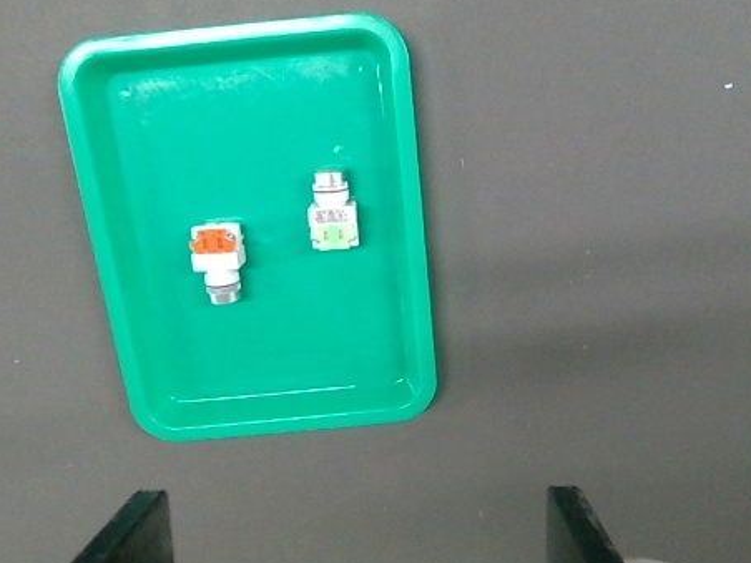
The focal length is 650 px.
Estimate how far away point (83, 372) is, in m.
0.569
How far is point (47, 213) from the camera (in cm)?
53.0
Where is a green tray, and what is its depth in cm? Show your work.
Position in the image: (200, 127)
Opposite edges: (229, 27), (269, 432)
Apparent size = √((269 - 229)² + (432 - 27)²) = 407 px
Actual size ≈ 32.9 cm
Depth = focal length × actual size / apparent size = 650 × 32.9 / 407 = 52.5 cm
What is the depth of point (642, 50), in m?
0.504
